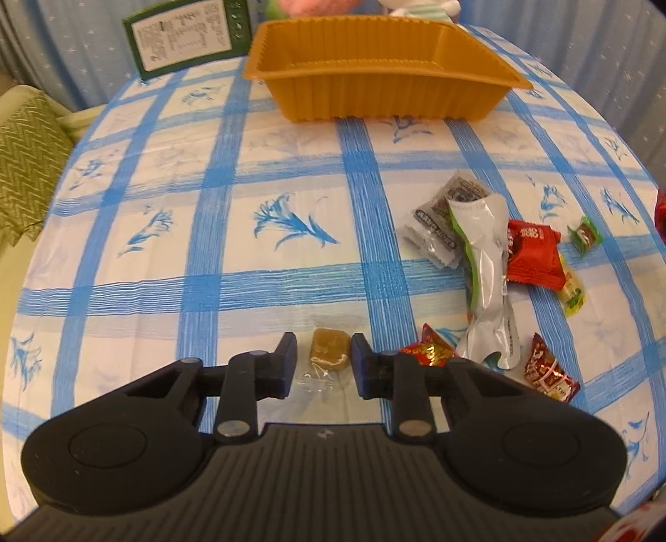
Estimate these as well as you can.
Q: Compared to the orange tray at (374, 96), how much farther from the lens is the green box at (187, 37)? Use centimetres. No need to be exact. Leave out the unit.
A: 10
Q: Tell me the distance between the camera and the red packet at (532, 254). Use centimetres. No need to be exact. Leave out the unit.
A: 17
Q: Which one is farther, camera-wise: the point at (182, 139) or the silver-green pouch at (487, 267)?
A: point at (182, 139)
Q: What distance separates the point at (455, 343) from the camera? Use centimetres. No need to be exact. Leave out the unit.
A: 17
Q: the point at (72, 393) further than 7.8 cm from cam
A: yes
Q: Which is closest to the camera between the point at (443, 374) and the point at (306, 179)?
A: point at (443, 374)
